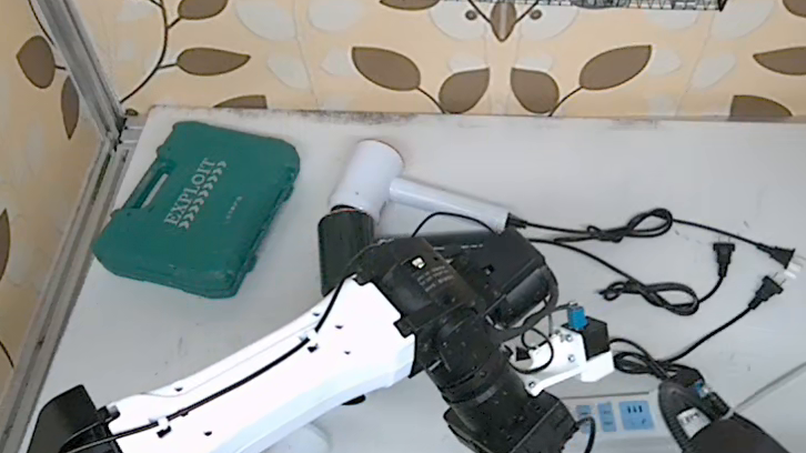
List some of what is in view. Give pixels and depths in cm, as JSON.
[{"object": "green plastic tool case", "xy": [198, 219], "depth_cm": 105.4}]
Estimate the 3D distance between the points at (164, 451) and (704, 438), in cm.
38.0
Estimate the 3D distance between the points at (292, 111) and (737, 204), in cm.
66.5
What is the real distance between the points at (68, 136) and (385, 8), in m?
0.495
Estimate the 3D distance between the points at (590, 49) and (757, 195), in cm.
31.2
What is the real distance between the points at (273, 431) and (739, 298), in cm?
72.7
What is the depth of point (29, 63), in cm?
106.0
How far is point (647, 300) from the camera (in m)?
1.027
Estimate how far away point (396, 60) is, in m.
1.186
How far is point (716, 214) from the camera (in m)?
1.112
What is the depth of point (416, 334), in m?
0.517
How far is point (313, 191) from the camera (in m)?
1.151
